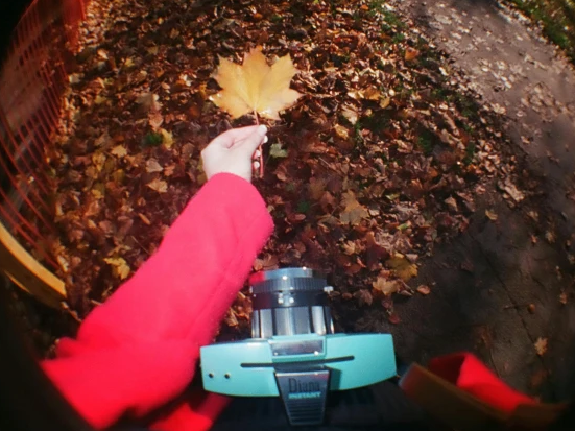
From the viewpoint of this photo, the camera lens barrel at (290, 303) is 39.3 cm away.
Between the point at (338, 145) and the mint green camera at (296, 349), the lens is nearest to the mint green camera at (296, 349).
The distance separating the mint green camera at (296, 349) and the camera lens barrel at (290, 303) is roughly 4.2 cm.
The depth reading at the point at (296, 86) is 43.0 cm.
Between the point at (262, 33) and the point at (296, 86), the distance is 5.2 cm.
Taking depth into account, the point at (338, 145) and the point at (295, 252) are 10.2 cm apart.
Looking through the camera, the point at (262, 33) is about 41.0 cm away.
